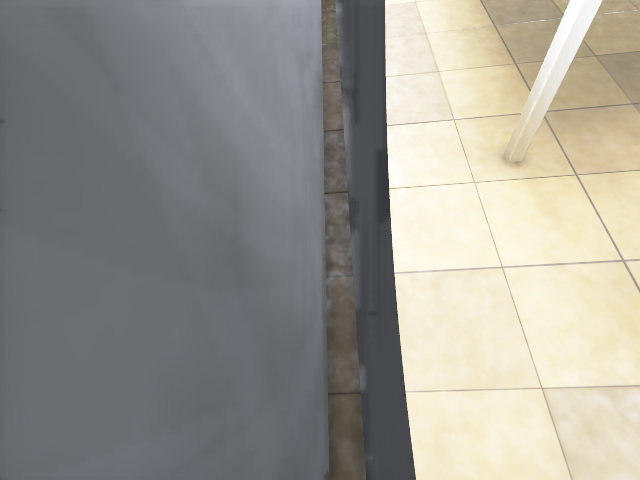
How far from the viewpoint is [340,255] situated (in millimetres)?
1078

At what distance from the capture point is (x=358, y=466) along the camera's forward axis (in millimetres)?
780

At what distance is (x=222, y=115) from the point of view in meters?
0.231

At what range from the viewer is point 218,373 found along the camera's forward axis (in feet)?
0.650

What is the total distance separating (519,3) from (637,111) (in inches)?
34.44

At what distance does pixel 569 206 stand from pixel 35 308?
51.49 inches

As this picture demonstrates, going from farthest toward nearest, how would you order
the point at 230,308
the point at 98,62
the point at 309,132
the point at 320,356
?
1. the point at 309,132
2. the point at 320,356
3. the point at 230,308
4. the point at 98,62

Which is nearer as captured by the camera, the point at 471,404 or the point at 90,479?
the point at 90,479

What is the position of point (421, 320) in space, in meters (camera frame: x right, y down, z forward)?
(0.269, 0.214, 0.942)

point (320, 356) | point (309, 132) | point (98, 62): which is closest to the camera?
point (98, 62)

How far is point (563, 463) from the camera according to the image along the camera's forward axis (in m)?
0.745

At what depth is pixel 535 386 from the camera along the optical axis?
0.829 metres

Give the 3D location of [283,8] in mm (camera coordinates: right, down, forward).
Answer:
(-55, -348, 533)

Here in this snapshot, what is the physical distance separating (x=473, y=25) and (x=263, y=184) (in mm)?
1850

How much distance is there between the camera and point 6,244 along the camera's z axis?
8.1 cm

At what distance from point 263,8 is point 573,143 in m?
1.260

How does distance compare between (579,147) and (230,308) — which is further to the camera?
(579,147)

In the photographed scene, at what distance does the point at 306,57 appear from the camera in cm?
86.3

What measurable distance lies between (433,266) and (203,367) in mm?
930

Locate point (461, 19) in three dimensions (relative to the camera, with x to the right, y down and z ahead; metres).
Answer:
(0.692, -1.079, 1.737)

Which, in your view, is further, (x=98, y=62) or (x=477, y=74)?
(x=477, y=74)

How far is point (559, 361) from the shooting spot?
853 millimetres

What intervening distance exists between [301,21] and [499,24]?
136.0 cm
